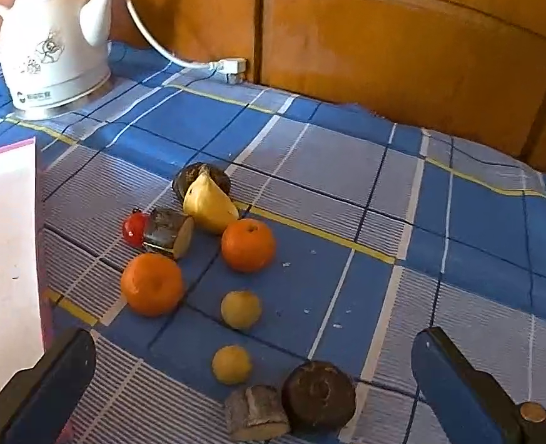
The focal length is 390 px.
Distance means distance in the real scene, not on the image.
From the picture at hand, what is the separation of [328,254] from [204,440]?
16.8 cm

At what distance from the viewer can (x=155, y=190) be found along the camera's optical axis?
0.33 metres

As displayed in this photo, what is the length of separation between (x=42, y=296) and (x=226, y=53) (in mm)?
416

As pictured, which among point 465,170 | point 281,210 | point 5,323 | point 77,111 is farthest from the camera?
point 77,111

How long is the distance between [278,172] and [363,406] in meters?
0.23

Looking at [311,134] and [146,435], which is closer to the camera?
[146,435]

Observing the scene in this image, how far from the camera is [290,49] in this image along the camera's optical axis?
470 millimetres

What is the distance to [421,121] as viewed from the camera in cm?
46.3

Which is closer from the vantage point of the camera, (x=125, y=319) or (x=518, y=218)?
(x=125, y=319)

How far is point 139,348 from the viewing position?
9.00 inches

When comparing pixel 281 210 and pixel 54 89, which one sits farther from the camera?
pixel 54 89

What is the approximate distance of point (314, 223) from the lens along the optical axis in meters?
0.32

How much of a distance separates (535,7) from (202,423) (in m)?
0.50

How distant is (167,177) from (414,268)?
233 millimetres

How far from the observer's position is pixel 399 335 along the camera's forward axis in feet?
0.82

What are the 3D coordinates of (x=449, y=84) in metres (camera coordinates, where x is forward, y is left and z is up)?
(0.417, -0.219, 0.167)

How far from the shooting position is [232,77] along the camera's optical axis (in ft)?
1.63

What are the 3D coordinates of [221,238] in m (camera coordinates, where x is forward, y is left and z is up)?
(0.274, 0.037, -0.012)

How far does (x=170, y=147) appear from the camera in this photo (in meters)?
0.38

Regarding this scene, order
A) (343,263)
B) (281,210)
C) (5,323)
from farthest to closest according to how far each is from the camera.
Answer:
1. (281,210)
2. (343,263)
3. (5,323)

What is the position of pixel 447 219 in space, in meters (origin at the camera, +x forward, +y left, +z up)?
(0.337, -0.165, 0.002)

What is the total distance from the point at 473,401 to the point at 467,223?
29.9 centimetres

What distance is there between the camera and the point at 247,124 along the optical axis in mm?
420
